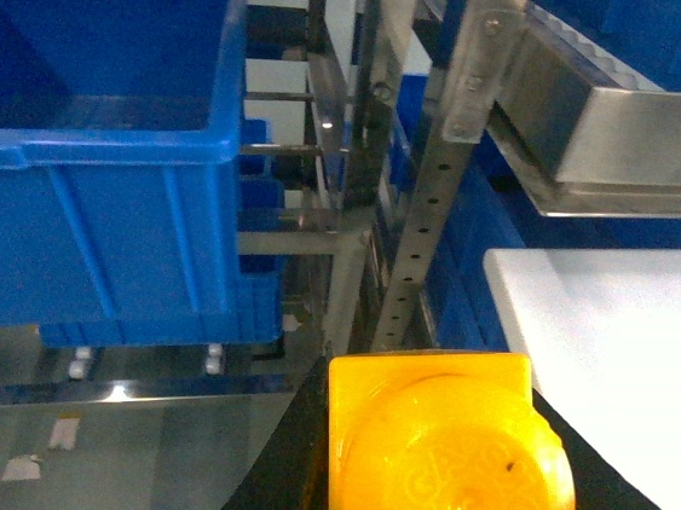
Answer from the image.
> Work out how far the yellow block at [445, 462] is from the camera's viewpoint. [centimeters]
6.0
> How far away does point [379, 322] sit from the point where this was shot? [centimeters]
68.9
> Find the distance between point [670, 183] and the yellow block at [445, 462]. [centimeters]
40.0
